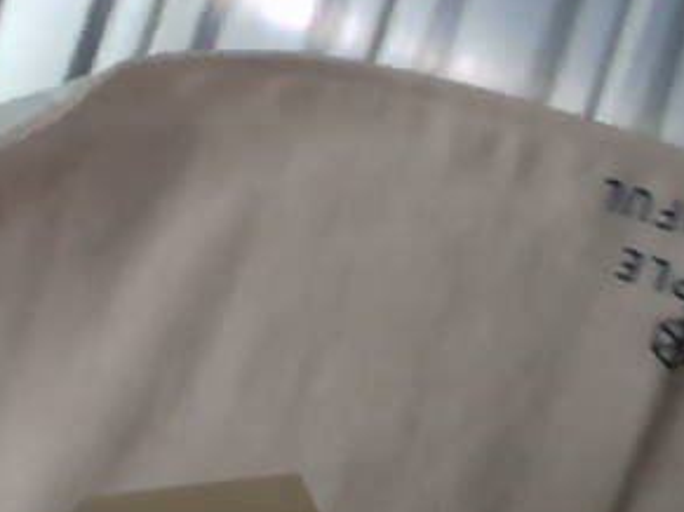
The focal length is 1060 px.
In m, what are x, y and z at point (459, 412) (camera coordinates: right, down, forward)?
(0.041, 0.056, 0.385)

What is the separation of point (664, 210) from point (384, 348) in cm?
10.7

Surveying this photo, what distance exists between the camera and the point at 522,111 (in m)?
0.380

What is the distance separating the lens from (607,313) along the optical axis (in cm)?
38.8

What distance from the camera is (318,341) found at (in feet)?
1.252

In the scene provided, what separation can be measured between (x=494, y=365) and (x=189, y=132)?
137 mm

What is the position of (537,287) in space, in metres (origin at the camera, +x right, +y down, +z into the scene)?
(0.068, 0.011, 0.387)

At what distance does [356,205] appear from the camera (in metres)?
0.383

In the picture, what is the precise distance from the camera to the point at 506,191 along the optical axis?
0.385 m

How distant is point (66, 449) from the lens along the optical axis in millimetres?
373

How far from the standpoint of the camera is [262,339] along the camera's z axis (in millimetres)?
380

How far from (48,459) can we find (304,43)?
0.581 ft

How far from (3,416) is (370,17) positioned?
0.644 feet

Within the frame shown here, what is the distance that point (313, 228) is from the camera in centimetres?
38.2

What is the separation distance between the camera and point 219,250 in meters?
0.379

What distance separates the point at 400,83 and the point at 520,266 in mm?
78

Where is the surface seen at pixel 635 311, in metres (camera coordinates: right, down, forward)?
(0.102, 0.019, 0.388)
